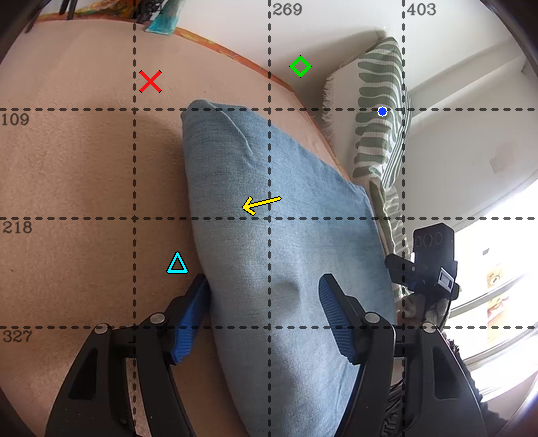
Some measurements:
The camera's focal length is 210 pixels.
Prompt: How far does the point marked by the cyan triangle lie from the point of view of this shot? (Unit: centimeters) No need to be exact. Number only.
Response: 13

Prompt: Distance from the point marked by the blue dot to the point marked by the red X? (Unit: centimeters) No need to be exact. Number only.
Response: 58

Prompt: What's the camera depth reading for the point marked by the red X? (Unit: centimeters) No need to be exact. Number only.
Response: 17

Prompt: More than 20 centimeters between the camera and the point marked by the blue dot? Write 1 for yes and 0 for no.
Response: 1

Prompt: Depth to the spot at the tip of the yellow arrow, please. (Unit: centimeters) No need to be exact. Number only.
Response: 13

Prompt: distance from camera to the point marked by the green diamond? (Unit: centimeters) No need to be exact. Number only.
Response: 51

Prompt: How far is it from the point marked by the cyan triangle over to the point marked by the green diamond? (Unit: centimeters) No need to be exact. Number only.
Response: 66

